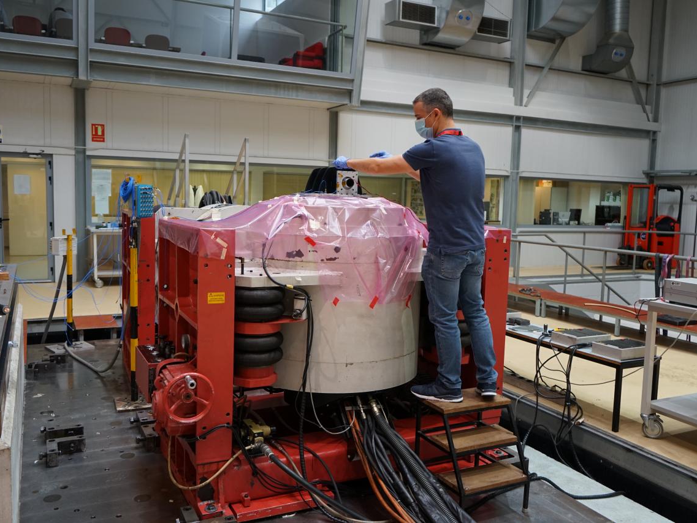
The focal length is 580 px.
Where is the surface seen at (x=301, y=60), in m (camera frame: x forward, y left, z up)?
(9.28, 0.75, 3.20)

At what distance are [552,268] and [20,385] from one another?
1179cm

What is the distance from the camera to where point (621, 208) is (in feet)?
48.2

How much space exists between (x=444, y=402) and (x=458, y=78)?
10427mm

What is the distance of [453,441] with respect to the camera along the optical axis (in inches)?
111

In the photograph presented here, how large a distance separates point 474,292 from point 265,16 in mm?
7129

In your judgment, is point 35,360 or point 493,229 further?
point 35,360

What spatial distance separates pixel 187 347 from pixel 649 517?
2649mm

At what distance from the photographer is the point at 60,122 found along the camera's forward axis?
351 inches

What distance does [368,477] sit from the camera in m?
2.73

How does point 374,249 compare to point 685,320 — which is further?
point 685,320

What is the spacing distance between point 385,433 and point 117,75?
7.23m

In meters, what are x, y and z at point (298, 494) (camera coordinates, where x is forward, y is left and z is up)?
(2.78, 0.24, -1.11)

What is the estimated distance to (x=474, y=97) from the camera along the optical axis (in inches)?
482

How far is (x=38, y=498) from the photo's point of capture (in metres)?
2.78

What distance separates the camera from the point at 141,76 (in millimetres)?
8365

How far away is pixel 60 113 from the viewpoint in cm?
890

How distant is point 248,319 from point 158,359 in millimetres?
975

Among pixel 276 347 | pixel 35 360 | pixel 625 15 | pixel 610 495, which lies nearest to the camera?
pixel 276 347

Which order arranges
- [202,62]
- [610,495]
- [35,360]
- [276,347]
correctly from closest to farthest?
1. [276,347]
2. [610,495]
3. [35,360]
4. [202,62]

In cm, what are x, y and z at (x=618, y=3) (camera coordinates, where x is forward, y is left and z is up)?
(1298, -593, 568)

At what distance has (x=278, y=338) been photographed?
2.77m
